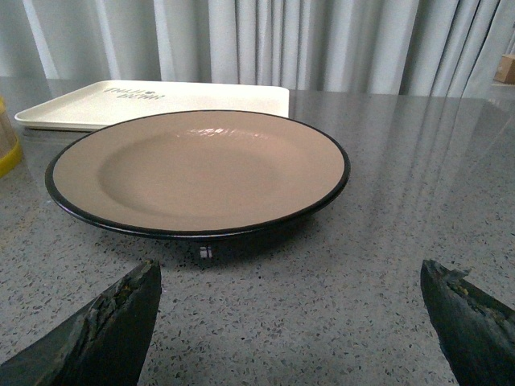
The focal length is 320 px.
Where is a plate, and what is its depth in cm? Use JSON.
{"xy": [206, 174], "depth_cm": 28.1}
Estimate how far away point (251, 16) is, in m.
0.609
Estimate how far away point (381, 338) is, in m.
0.166
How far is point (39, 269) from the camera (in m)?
0.206
